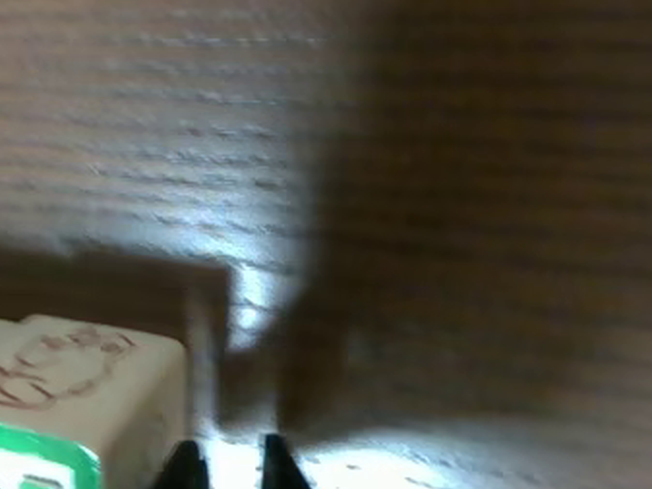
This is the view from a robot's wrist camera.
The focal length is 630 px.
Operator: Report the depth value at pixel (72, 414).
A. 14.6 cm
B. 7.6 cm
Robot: B
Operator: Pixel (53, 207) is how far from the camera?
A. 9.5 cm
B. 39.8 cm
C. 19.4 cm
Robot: A
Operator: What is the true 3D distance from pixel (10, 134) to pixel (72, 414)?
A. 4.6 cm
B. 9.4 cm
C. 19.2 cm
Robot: A
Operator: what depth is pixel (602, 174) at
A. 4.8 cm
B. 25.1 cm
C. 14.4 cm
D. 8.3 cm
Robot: D
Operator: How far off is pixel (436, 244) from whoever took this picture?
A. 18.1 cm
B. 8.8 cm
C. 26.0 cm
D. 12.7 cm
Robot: B
